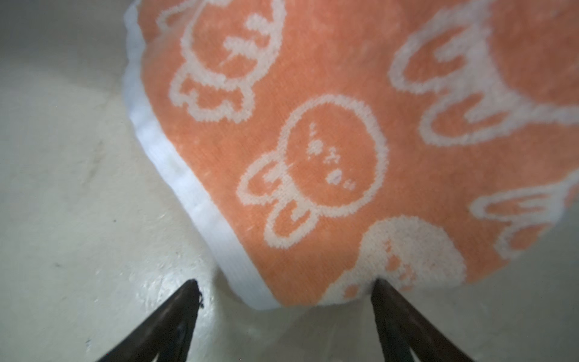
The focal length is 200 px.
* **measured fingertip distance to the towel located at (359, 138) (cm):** 7.3
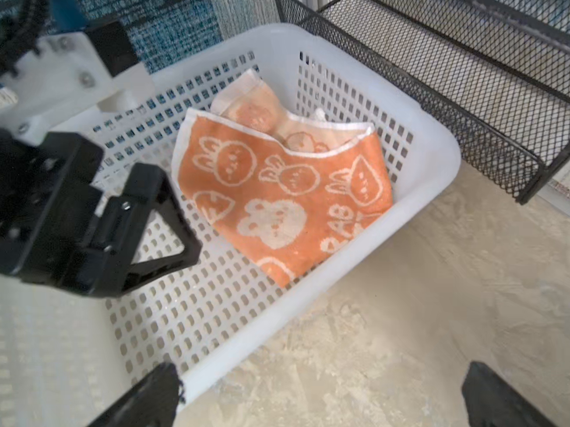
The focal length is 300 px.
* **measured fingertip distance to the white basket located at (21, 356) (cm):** 23.6
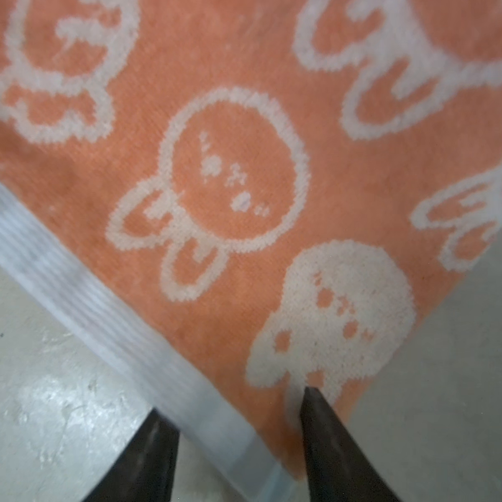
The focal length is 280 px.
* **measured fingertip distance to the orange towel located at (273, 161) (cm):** 7.9
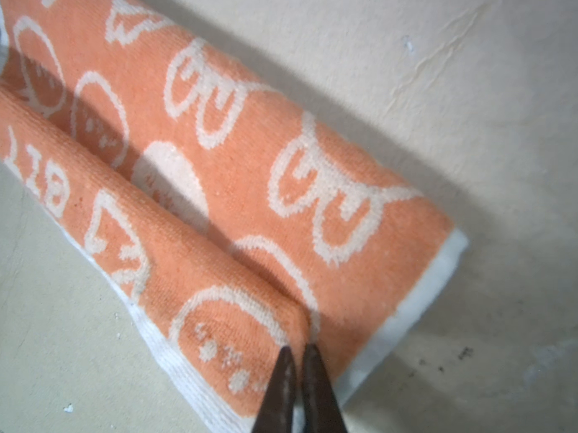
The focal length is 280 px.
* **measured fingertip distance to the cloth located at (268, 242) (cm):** 4.0
